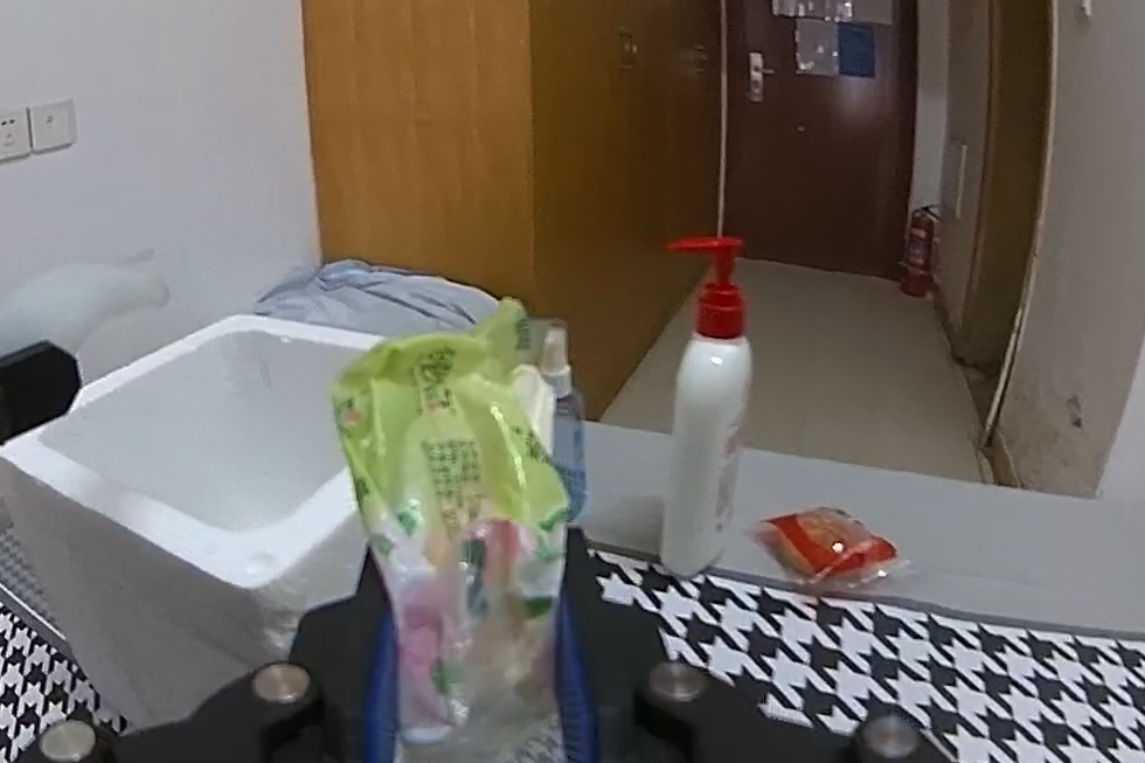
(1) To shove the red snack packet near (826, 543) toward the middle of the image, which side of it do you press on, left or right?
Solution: right
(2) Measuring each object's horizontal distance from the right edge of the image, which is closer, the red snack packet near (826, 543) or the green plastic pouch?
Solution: the red snack packet
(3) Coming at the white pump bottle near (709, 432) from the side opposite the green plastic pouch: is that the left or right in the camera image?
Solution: right
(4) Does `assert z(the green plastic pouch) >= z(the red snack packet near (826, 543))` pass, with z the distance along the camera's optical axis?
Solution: no
